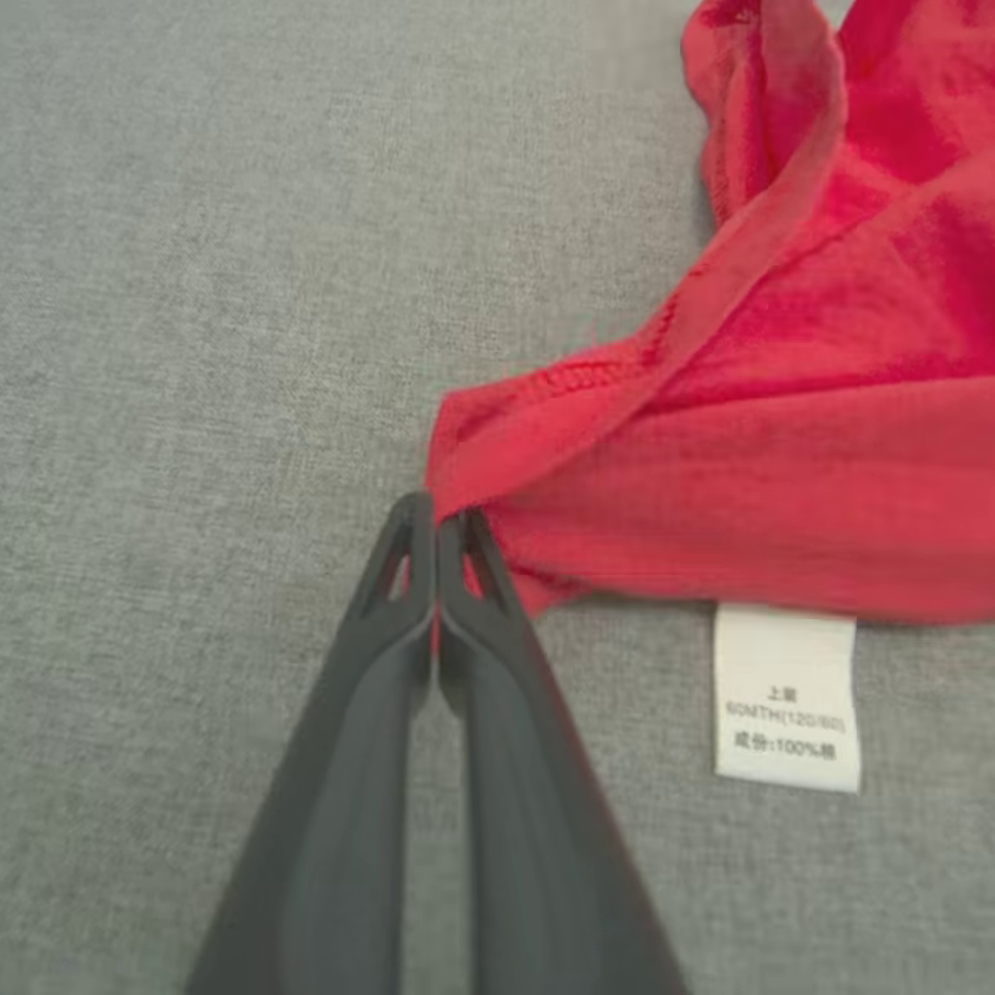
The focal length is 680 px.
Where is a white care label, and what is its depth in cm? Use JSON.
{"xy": [785, 709], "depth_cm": 12.1}
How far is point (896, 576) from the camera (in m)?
0.125
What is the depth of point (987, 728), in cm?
12.2
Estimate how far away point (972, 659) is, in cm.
12.7
